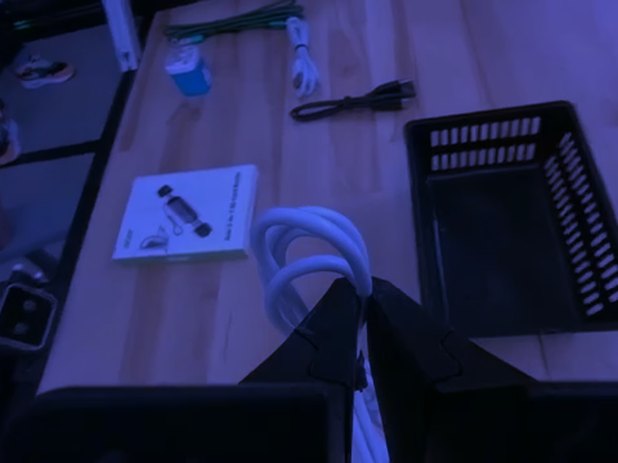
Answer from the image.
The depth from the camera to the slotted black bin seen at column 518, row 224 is 29.8 centimeters.
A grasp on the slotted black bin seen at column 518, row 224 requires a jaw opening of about 11.2 centimeters.
